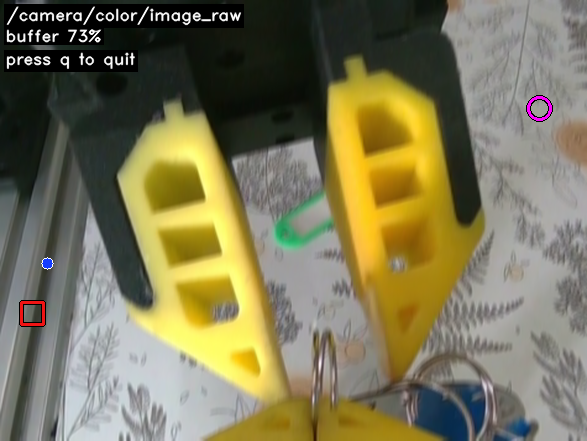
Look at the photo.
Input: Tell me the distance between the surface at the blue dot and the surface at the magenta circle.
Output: 33.4cm
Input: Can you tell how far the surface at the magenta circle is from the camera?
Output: 32.9cm
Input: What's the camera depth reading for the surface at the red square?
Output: 27.0cm
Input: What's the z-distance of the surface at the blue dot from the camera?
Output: 28.6cm
